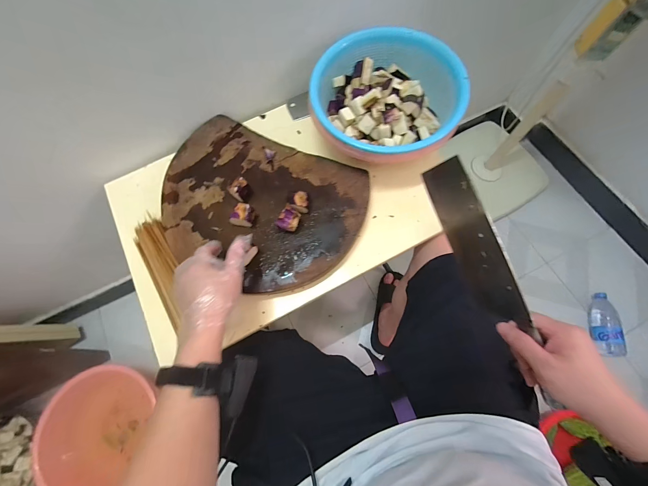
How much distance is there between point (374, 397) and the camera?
1.426 ft

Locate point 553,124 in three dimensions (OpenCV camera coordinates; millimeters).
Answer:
(817, -424, 1002)

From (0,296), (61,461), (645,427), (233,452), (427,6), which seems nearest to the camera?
(645,427)

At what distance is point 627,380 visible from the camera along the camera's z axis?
0.810 metres

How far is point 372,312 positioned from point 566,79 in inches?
32.96

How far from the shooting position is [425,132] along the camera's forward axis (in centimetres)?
50.8

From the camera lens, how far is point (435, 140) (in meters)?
0.457

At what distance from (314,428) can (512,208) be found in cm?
102.4

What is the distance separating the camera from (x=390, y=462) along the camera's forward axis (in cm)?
34.6

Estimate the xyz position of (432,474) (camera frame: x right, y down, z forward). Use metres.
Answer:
(0.116, 0.248, 0.300)

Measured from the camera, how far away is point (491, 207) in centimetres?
106.3

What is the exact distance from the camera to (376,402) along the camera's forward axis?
43.0cm

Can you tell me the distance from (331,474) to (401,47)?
68.9 centimetres

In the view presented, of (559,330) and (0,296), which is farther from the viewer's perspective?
(0,296)

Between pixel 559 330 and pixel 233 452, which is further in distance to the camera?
pixel 233 452

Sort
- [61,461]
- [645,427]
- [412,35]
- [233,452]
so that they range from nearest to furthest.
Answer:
[645,427], [233,452], [412,35], [61,461]

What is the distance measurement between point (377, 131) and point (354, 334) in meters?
0.667

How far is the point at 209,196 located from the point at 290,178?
0.154 meters

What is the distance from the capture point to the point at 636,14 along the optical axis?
0.542m

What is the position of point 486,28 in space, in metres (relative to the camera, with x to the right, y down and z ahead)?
(0.559, -0.737, 0.964)

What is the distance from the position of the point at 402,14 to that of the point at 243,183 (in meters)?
1.118

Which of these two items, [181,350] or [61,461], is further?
[61,461]

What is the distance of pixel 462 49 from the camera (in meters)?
1.064
